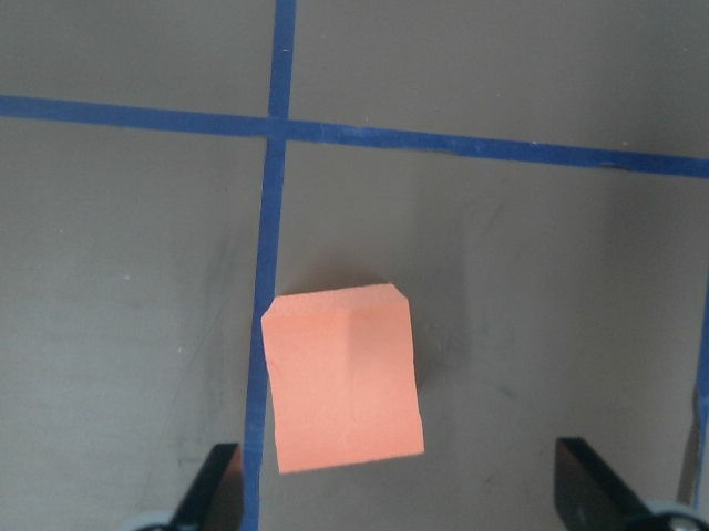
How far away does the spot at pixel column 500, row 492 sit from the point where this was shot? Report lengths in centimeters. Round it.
Its depth is about 27 cm.
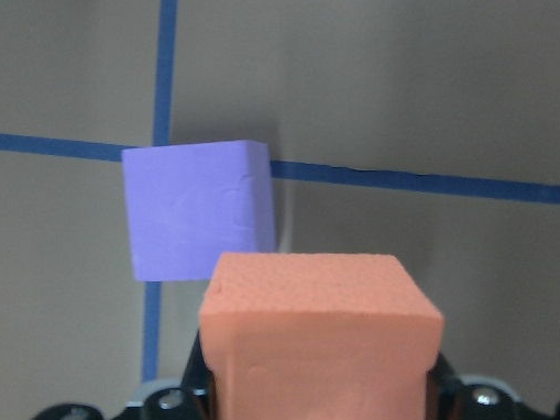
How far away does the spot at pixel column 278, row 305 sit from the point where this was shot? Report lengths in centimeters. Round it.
Its depth is about 13 cm.
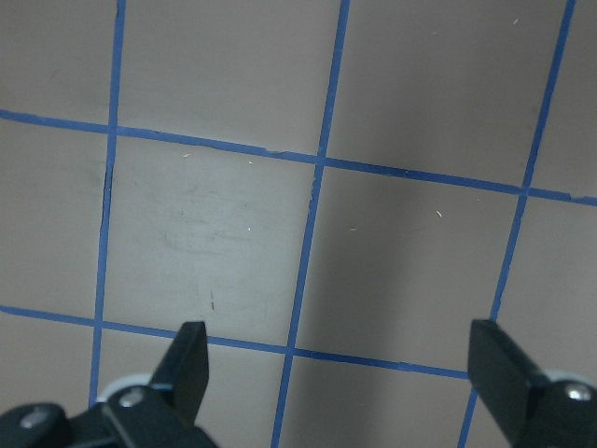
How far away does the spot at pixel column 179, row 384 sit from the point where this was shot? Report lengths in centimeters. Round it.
Its depth is about 11 cm.
